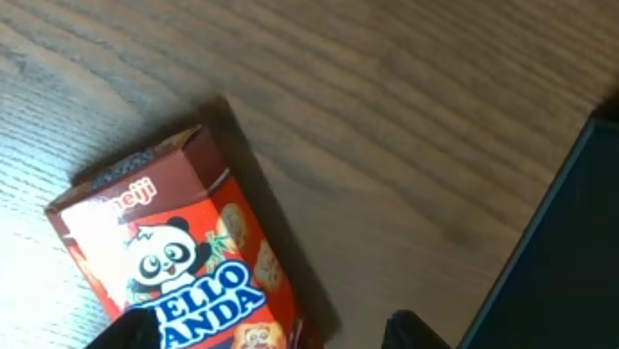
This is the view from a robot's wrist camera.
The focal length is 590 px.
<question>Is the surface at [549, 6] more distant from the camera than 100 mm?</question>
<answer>yep</answer>
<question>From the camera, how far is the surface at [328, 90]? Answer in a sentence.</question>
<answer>Judging by eye, the surface at [328, 90] is 277 mm from the camera.</answer>
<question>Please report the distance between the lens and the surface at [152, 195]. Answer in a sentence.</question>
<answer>The distance from the camera to the surface at [152, 195] is 234 mm.</answer>
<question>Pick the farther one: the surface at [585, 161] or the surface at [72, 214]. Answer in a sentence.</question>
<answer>Of the surface at [585, 161] and the surface at [72, 214], the camera is farther from the surface at [585, 161].</answer>
